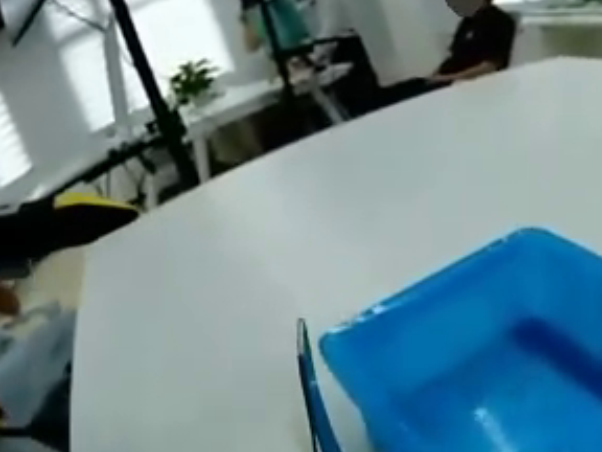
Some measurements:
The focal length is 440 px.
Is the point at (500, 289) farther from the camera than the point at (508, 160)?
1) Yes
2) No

2)

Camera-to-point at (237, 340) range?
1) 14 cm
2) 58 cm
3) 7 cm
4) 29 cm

4)

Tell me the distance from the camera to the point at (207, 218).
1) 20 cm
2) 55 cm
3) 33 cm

2)

